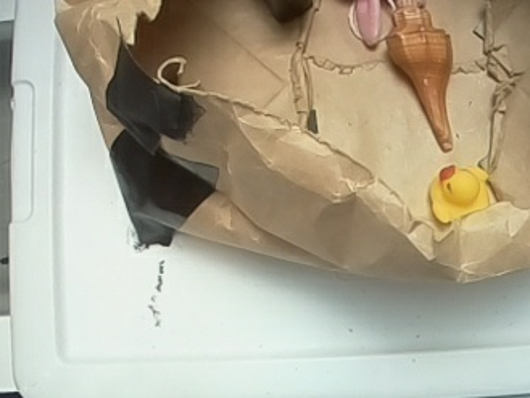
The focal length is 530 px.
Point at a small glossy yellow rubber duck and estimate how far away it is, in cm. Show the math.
Location: (463, 192)
Edge pixels: (432, 201), (487, 178)
Span in pixels = sqrt((487 - 432)^2 + (201 - 178)^2) = 60 px
Actual span: about 3.3 cm
Distance from the camera = focal length * actual span / span in pixels = 530 * 3.3 / 60 = 29.1 cm
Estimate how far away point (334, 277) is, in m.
0.298
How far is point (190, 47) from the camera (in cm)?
30.2
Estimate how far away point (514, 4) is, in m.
0.309
